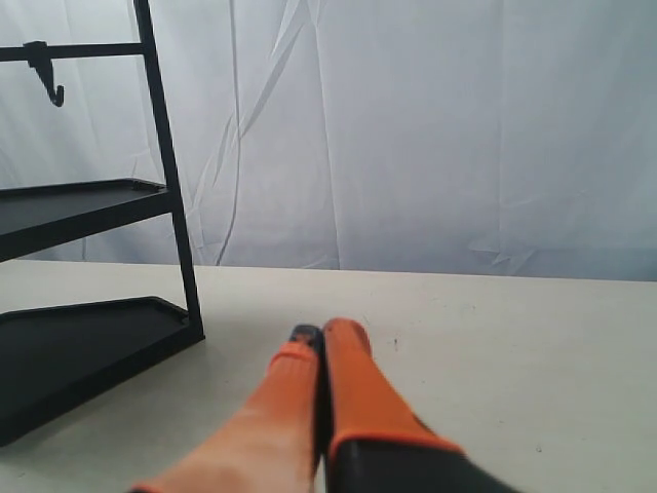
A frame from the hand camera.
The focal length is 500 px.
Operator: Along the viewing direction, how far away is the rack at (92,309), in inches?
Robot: ~24.1 in
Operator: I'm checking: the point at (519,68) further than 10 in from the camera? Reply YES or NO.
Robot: YES
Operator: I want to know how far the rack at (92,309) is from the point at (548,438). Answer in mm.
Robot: ~505 mm
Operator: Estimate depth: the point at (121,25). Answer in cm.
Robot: ~72.4 cm
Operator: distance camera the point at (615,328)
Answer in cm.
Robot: ~52.0 cm
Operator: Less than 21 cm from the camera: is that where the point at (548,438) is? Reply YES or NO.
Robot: NO
